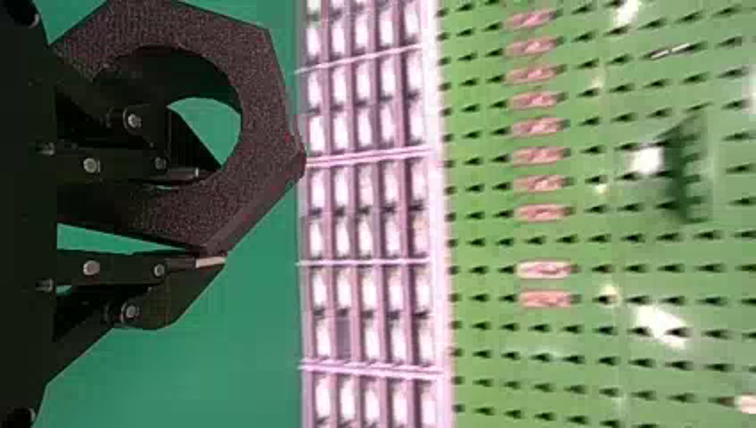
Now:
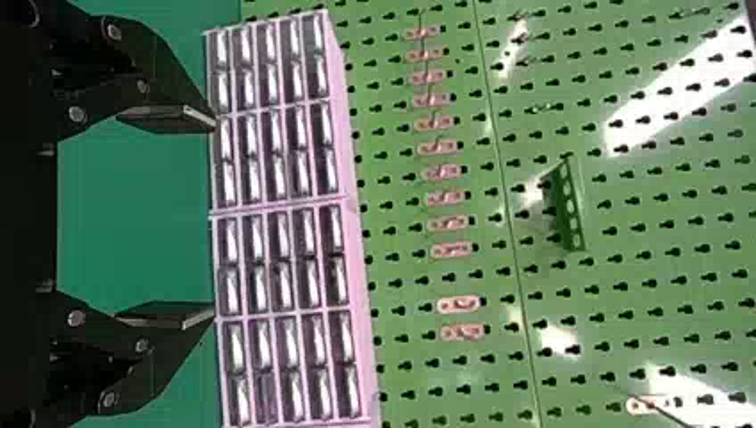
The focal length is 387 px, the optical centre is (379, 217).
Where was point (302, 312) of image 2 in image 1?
[381, 262]
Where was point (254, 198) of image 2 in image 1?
[340, 149]
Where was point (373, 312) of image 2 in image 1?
[452, 270]
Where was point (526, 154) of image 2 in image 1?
[642, 108]
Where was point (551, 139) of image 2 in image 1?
[677, 90]
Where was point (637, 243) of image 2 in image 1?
out of view
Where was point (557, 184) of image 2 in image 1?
[675, 144]
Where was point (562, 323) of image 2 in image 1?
[667, 302]
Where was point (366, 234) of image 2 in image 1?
[449, 191]
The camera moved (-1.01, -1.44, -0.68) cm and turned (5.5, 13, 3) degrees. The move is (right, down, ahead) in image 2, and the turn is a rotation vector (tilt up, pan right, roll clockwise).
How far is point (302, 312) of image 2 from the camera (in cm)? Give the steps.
In image 1: (381, 262)
Lens distortion: small
With the camera's turn undone = (381, 262) rotated by (-5.5, -13, -3) degrees = (295, 304)
Disparity in y = 304 - 312 = -8 px, too small to triangulate
Depth by eye ≈ 57.6 cm
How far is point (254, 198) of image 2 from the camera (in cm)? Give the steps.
In image 1: (340, 149)
Lens distortion: small
With the camera's turn undone = (340, 149) rotated by (-5.5, -13, -3) degrees = (246, 189)
Disparity in y = 189 - 198 = -9 px, too small to triangulate
Depth by eye ≈ 61.4 cm
